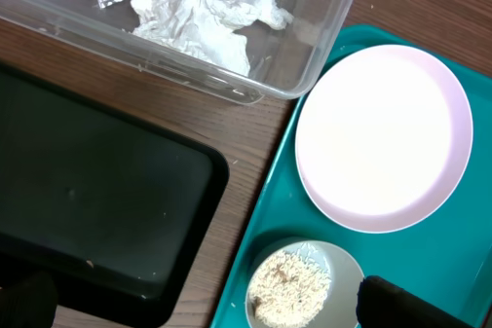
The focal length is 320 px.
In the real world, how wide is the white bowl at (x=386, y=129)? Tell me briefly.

Probably around 185 mm.

